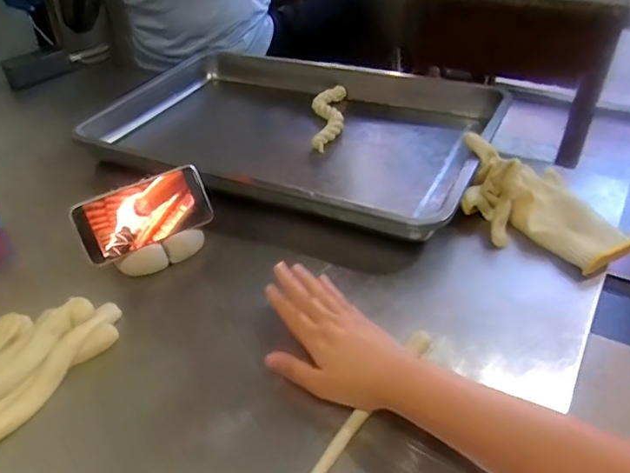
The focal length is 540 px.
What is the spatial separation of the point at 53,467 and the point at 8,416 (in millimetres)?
71

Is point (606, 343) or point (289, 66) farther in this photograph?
point (606, 343)

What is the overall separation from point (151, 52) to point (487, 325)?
1.096 metres

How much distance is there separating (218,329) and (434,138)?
1.613 ft

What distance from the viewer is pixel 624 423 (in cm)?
134.6

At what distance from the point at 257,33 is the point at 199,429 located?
109.9 cm

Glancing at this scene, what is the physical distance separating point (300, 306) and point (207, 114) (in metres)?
0.625

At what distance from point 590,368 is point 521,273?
885 millimetres

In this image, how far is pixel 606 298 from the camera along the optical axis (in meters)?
1.462

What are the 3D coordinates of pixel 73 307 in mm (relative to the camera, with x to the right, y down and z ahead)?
(-242, 71, 531)

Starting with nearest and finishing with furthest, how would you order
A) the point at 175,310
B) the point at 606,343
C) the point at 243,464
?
the point at 243,464, the point at 175,310, the point at 606,343

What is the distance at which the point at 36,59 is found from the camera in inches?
44.09

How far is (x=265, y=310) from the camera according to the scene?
0.529m

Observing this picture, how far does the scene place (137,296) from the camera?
0.635 metres

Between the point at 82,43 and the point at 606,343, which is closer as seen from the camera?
the point at 606,343

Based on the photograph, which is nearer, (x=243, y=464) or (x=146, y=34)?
(x=243, y=464)

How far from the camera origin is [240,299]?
543 mm

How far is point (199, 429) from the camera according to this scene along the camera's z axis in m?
0.457

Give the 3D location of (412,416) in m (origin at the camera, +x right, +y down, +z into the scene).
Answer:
(0.077, 0.143, 0.436)

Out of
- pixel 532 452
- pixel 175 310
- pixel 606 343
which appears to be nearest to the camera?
pixel 532 452

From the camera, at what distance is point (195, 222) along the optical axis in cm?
66.4

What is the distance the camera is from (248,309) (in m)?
0.533

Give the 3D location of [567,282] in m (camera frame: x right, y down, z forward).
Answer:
(0.270, 0.049, 0.601)
